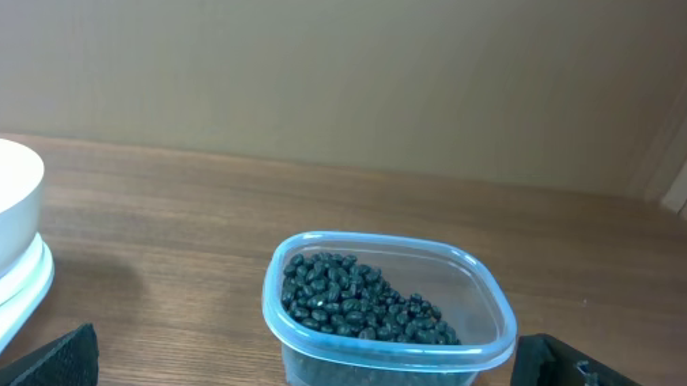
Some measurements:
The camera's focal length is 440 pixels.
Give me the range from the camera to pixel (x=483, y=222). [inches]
21.7 in.

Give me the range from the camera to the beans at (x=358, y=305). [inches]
11.6 in.

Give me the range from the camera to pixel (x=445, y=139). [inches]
25.1 in.

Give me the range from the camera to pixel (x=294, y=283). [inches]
11.8 in.

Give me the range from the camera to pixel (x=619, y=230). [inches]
23.2 in.

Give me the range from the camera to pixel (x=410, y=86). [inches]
23.6 in.

